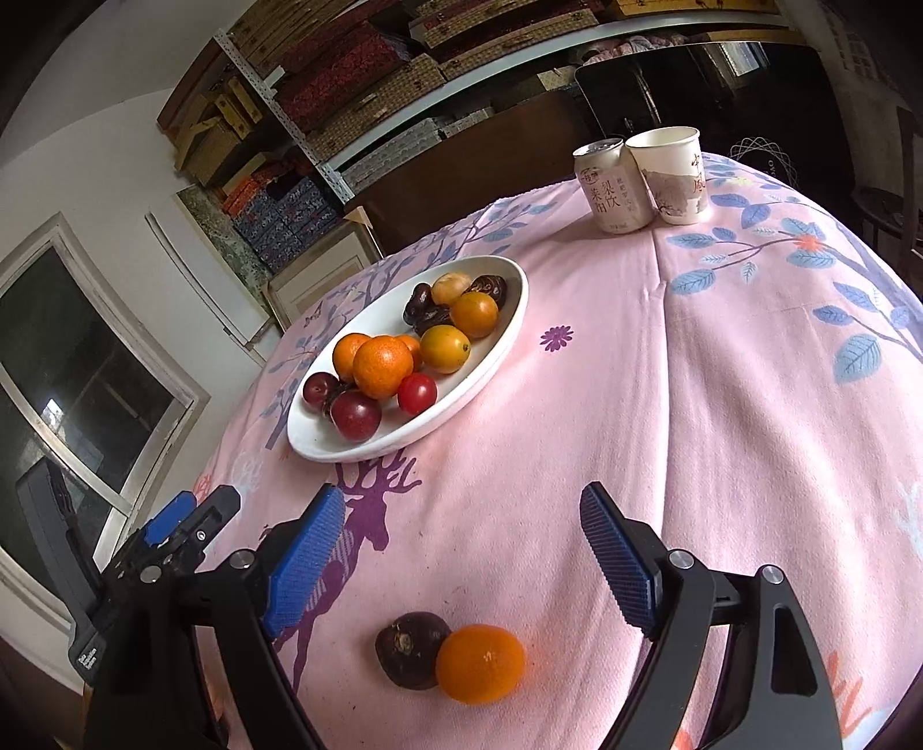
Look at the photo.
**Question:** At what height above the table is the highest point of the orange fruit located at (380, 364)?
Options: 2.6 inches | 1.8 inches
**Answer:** 2.6 inches

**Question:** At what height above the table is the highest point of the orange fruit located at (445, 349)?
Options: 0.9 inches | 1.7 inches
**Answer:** 1.7 inches

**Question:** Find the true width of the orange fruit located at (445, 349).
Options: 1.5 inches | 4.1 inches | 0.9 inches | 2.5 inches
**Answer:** 1.5 inches

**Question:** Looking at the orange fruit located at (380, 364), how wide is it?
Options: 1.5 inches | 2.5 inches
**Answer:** 1.5 inches

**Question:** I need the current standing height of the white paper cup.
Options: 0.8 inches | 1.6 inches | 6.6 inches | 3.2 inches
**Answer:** 3.2 inches

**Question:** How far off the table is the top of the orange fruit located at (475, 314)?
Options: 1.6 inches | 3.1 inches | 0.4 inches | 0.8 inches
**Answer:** 1.6 inches

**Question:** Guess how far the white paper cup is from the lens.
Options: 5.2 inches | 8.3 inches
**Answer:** 8.3 inches

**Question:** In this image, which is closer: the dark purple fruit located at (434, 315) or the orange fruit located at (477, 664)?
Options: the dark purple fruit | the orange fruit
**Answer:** the orange fruit

